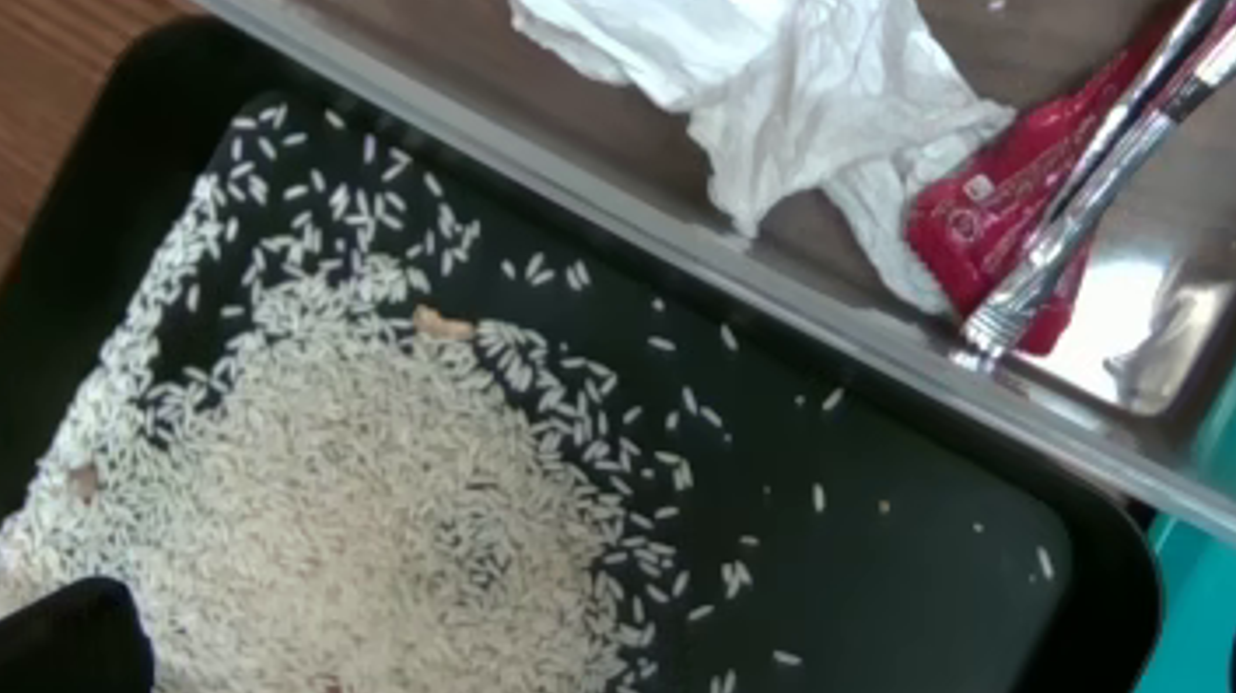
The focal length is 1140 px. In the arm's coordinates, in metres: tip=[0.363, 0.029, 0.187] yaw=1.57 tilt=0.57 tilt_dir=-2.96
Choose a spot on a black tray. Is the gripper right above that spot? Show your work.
Black tray: pixel (898, 593)
Going straight down, the gripper lands at: (782, 456)
Error right in the image ≈ 0.029 m
Error up in the image ≈ -0.033 m
Image right, in the arm's axes = (cos(yaw), sin(yaw)) = (cos(1.57), sin(1.57)) = (0.001, 1.000)
Image up, in the arm's axes = (-sin(yaw), cos(yaw)) = (-1.000, 0.001)
Move = error right · image right + error up · image up = 0.029 · (0.001, 1.000) + (-0.033) · (-1.000, 0.001) = (0.033, 0.029) m
Goal = tip + move = (0.363, 0.029) + (0.033, 0.029) = (0.396, 0.058) m
Length of the move = √(0.033² + 0.029²) = 0.044 m
Lined up (within 0.02 m)? 0.044 ≥ 0.02, so no
